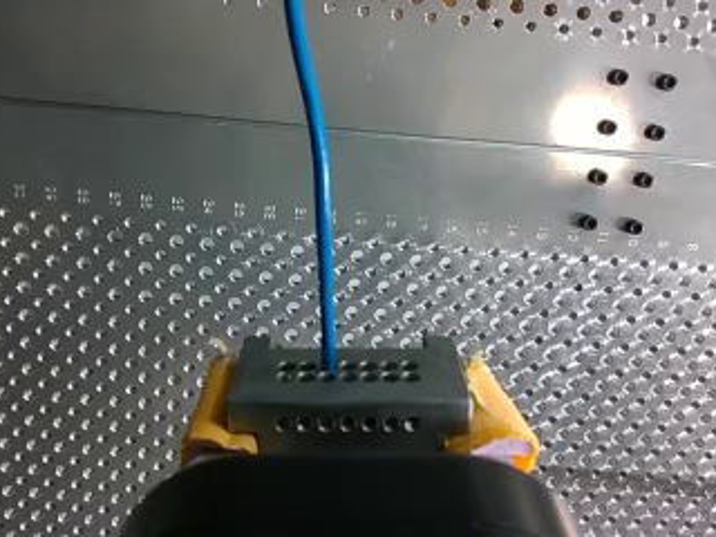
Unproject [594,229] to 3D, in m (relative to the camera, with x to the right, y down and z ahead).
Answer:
(0.153, -0.025, 0.443)

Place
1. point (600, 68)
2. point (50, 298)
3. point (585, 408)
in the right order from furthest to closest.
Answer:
point (585, 408) → point (50, 298) → point (600, 68)

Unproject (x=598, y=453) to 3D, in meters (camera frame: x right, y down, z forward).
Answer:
(0.176, 0.135, 0.497)

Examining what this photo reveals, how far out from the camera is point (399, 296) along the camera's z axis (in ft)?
1.503

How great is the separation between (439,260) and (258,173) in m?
0.132

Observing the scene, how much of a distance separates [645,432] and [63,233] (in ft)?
1.406

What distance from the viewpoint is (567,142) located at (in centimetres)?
43.3

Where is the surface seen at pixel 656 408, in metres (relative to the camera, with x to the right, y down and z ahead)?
(0.213, 0.100, 0.488)

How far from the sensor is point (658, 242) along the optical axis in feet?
1.487

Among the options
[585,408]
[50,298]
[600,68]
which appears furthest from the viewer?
[585,408]

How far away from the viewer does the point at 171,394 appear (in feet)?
1.548

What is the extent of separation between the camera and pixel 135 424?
478 millimetres

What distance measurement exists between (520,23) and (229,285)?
9.65 inches

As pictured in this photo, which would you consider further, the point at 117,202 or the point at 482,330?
the point at 482,330

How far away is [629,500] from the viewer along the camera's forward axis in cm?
50.9

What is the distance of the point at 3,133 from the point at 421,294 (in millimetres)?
287

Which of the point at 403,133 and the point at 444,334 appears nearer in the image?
the point at 403,133

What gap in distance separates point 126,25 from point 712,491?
20.47 inches

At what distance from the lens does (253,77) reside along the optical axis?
415mm

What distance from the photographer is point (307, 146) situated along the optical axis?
1.403 ft

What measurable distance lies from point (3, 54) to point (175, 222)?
14.1 cm

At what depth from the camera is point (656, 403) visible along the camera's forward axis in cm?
48.7

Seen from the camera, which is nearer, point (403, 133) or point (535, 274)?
point (403, 133)
